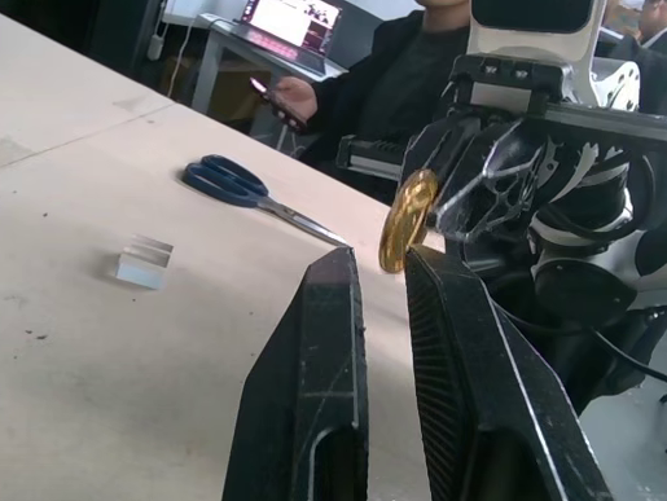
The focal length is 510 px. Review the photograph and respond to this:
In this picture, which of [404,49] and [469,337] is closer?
[469,337]

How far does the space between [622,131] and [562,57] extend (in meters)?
0.03

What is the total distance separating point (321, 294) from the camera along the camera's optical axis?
0.255ft

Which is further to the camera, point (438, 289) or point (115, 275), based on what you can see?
point (115, 275)

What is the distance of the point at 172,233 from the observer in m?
0.39

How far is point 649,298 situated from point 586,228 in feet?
0.29

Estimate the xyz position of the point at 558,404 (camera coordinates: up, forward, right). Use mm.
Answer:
(-19, 63, 28)

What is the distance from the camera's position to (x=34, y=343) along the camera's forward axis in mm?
253

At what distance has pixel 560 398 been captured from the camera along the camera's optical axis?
0.06 m

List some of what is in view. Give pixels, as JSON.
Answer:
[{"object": "clear block", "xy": [146, 263]}, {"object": "person", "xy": [425, 64]}]

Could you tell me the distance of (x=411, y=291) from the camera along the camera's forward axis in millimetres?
90

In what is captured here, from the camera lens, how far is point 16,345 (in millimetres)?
247

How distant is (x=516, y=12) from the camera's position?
6.34 inches

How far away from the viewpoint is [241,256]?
0.41 m

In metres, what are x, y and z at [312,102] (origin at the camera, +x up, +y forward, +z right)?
(0.289, 0.993, -0.041)

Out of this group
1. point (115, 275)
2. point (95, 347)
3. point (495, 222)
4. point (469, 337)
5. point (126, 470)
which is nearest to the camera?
point (469, 337)

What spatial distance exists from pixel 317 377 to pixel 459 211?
0.212 feet

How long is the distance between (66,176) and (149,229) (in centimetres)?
7.9
